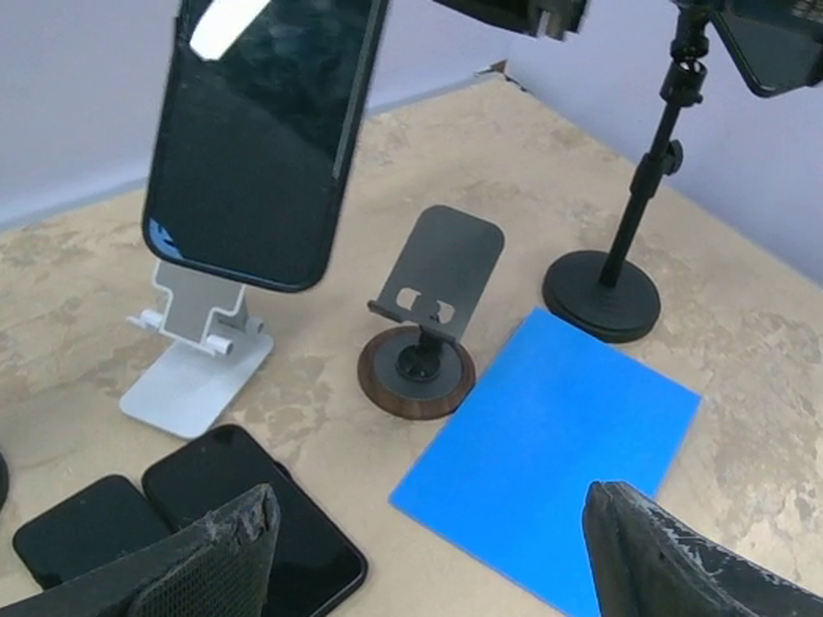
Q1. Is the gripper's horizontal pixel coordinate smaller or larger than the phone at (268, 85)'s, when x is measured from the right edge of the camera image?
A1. Smaller.

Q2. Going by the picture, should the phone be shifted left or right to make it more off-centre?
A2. Left.

